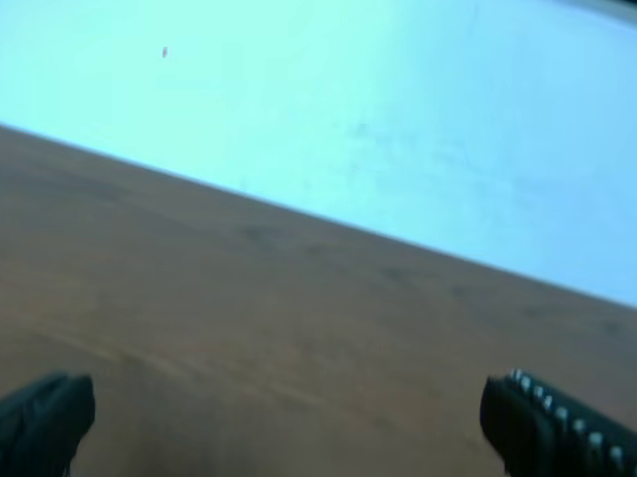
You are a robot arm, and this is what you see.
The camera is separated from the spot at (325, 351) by 44 cm.
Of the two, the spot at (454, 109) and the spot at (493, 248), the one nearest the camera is the spot at (454, 109).
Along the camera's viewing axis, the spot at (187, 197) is 60 cm out.
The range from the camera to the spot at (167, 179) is 63 cm.
